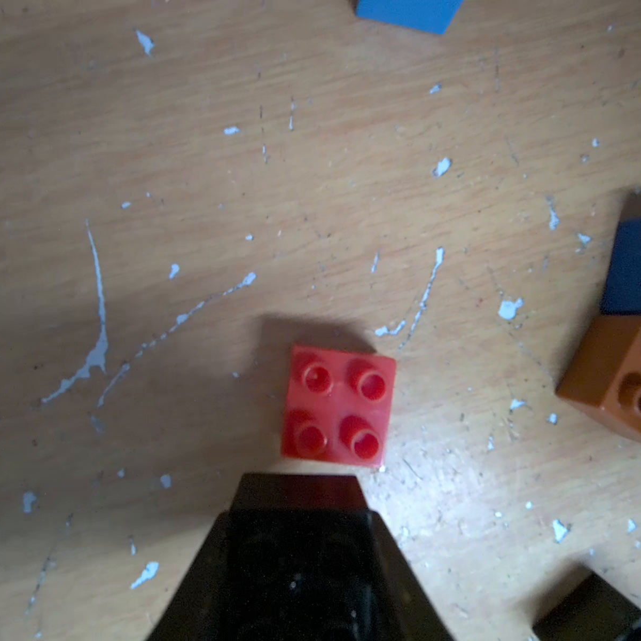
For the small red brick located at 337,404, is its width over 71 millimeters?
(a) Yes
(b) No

b

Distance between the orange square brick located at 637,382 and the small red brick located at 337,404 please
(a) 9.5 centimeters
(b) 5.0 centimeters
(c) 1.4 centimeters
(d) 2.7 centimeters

a

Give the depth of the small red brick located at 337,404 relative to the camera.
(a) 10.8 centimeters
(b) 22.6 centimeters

a

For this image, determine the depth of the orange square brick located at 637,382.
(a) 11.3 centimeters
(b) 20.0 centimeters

a

